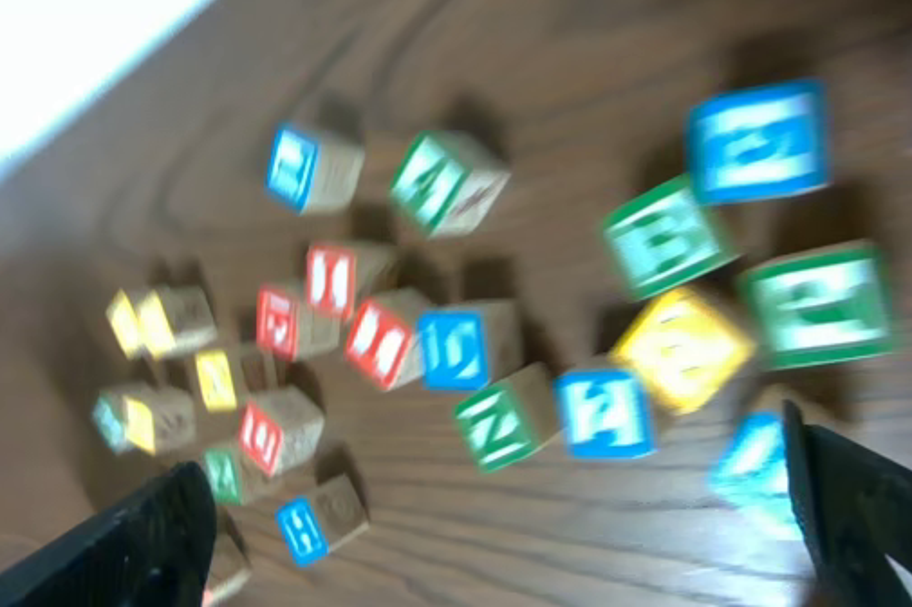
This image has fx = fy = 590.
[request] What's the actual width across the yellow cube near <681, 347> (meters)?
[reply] To grasp the yellow cube near <681, 347>, the gripper must open about 0.032 m.
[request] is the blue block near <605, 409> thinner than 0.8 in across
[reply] No.
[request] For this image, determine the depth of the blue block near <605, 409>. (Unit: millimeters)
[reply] The distance between the lens and the blue block near <605, 409> is 201 mm.
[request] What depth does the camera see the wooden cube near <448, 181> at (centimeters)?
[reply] From where the picture was taken, the wooden cube near <448, 181> is about 22.5 cm away.
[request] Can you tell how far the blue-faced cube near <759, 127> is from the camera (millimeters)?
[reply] The distance from the camera to the blue-faced cube near <759, 127> is 166 mm.
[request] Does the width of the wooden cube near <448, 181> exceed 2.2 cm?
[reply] Yes.
